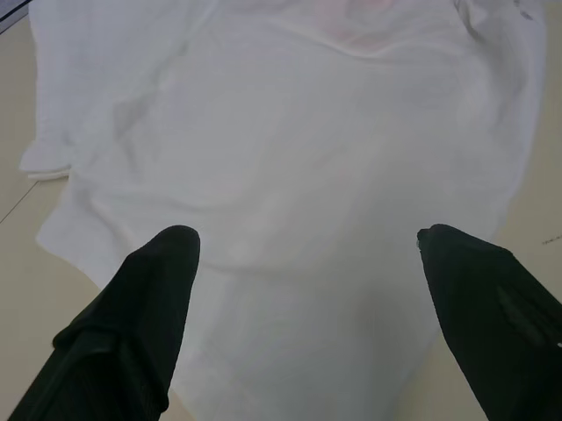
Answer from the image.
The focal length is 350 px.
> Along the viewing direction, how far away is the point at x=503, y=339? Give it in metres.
0.063 m.
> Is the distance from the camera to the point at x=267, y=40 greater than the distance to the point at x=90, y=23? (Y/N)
N.
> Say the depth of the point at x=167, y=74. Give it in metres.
0.280 m.
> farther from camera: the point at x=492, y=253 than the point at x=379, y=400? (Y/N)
N.
